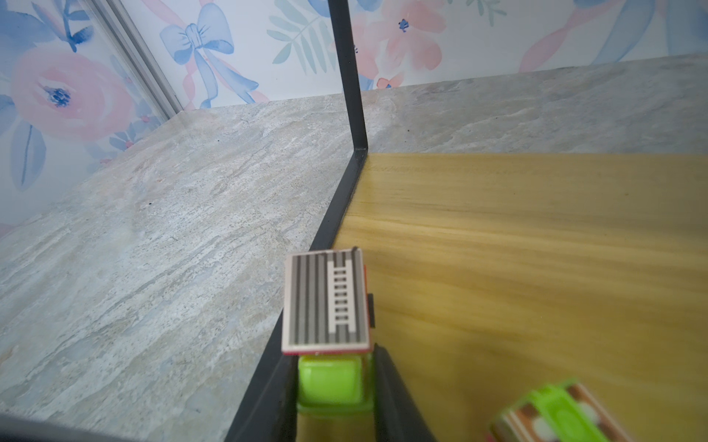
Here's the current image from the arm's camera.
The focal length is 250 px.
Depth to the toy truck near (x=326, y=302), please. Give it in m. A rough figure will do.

0.08 m.

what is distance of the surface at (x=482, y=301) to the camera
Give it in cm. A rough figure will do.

11 cm.

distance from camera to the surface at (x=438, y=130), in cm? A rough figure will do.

24 cm.

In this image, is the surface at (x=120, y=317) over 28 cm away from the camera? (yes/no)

No.

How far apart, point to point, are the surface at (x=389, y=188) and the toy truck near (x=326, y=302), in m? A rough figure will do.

0.12 m.

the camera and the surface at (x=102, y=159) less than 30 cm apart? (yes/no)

No.

